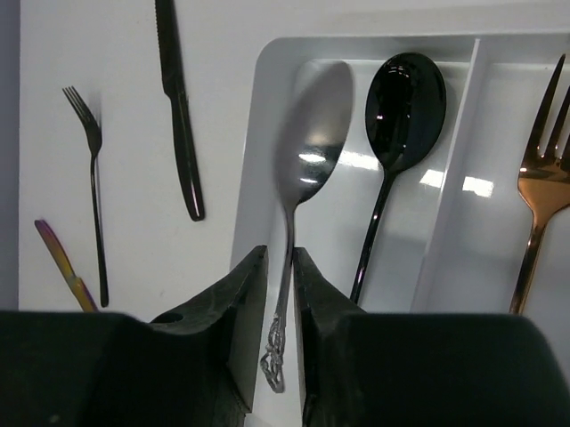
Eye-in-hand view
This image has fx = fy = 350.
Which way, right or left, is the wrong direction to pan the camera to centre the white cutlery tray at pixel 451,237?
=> left
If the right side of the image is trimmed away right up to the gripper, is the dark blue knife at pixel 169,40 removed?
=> no
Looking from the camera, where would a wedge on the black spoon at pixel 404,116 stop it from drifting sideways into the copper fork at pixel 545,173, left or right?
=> right
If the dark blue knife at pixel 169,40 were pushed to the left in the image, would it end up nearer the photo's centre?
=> no
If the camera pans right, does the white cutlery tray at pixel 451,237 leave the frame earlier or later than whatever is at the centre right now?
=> later
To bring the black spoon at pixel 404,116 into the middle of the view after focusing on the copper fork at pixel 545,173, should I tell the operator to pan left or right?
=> left
